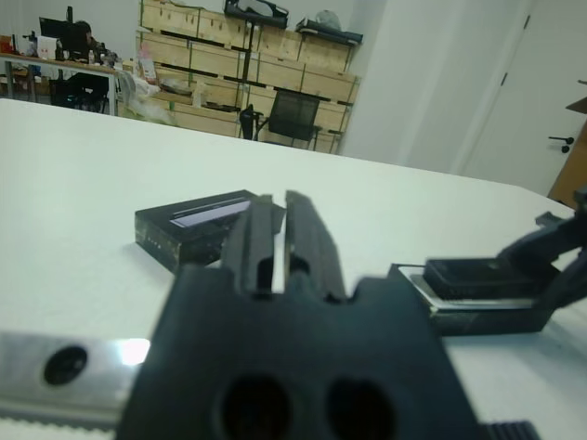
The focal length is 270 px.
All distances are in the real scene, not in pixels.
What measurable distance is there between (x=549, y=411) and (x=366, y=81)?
313.0 cm

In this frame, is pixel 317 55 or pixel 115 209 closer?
pixel 115 209

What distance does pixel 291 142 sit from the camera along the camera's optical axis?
9.412 feet

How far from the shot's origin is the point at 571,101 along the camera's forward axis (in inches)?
84.42

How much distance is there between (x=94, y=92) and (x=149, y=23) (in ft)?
2.97

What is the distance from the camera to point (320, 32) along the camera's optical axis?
115.26 inches

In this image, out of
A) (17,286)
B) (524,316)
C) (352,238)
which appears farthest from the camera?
(352,238)

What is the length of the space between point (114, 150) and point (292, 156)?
0.33 meters

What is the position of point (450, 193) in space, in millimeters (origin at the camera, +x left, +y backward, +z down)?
(-317, -572, -54)

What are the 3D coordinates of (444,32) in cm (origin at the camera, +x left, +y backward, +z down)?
(-144.9, -268.0, -181.0)

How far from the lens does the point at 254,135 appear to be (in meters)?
2.64

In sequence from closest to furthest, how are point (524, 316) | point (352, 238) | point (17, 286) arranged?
point (17, 286)
point (524, 316)
point (352, 238)

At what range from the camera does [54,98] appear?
2.74 meters

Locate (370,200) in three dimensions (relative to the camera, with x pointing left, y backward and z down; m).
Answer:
(-0.117, -0.426, -0.031)

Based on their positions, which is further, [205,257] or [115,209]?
[115,209]

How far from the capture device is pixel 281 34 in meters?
2.91

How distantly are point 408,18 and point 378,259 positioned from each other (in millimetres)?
3230

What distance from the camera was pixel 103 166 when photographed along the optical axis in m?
0.32

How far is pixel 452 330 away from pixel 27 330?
0.24 meters

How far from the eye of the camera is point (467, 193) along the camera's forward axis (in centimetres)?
60.5

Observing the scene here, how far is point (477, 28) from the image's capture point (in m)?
2.67

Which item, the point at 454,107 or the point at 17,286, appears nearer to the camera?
the point at 17,286

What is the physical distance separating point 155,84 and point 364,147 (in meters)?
2.26
